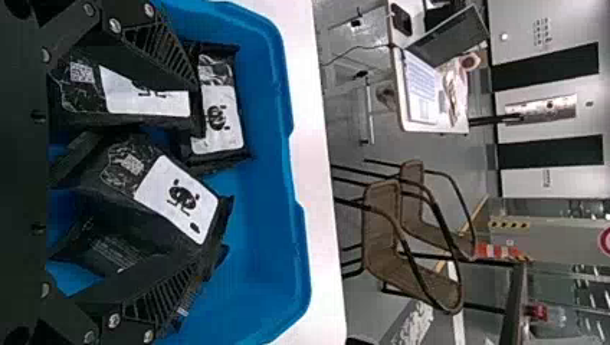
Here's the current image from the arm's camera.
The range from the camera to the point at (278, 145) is 14 inches.
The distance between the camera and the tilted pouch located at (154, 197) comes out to 9 inches.
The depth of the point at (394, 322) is 102 inches.
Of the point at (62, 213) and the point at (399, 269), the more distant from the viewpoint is the point at (399, 269).
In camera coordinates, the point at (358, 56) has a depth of 92 inches.
